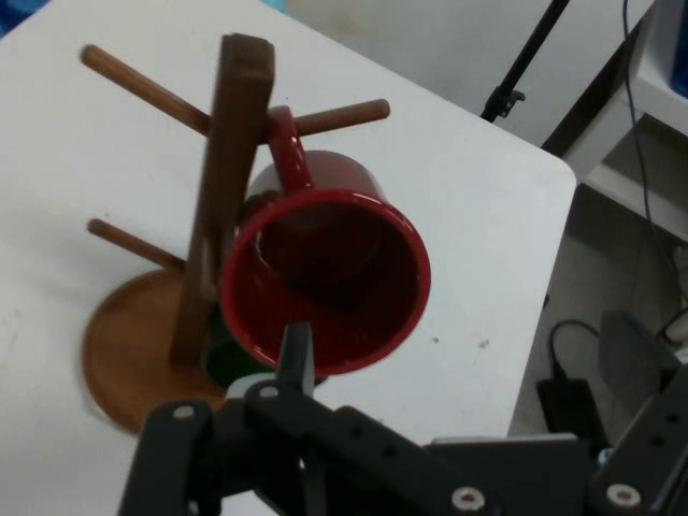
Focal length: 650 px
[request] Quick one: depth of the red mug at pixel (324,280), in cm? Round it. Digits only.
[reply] 40
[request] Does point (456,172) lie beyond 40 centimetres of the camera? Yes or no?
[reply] Yes.
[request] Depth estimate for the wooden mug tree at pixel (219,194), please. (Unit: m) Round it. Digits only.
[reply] 0.32
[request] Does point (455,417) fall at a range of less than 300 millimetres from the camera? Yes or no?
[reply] No.
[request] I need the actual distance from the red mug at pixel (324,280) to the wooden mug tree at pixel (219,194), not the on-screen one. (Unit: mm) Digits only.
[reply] 105
